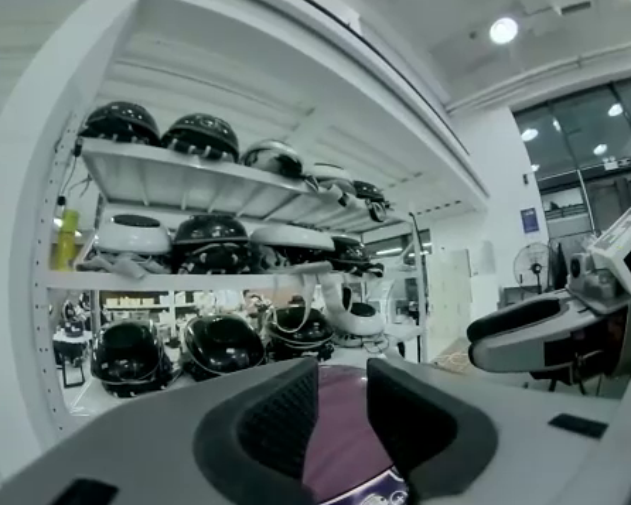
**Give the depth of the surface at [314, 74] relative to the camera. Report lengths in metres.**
1.078 m

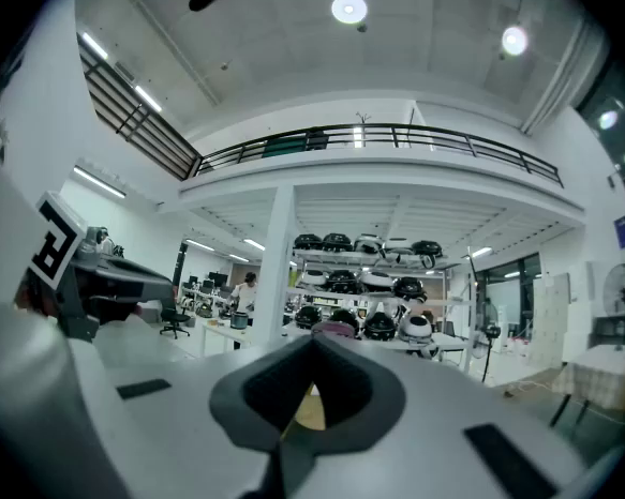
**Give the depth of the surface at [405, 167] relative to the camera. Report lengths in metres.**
1.574 m

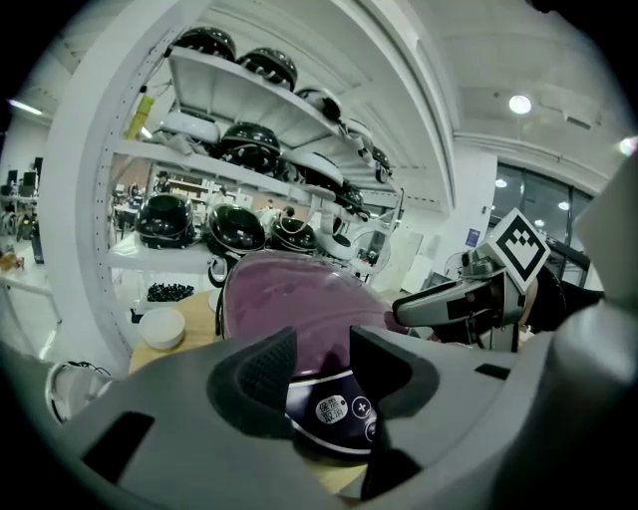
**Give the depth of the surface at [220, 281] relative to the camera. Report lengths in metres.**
0.544 m

